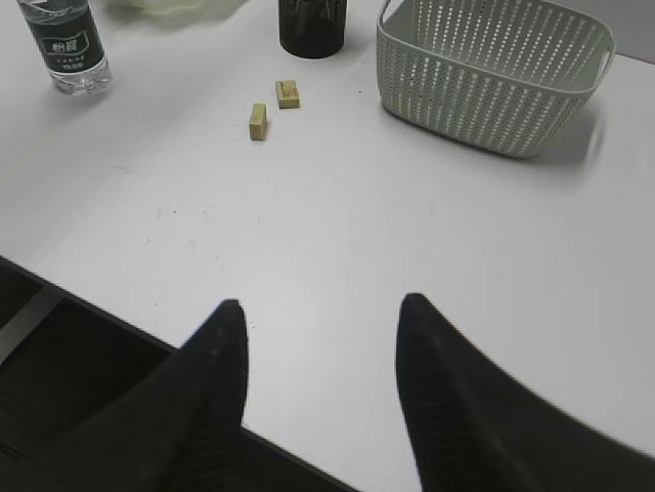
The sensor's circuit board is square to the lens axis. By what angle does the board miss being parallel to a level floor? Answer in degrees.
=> 37
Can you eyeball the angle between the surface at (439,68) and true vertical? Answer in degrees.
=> 3
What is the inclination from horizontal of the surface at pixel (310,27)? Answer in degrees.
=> 86
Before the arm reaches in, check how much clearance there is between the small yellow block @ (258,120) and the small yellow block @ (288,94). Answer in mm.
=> 26
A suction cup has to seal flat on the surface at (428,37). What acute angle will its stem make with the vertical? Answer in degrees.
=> 80
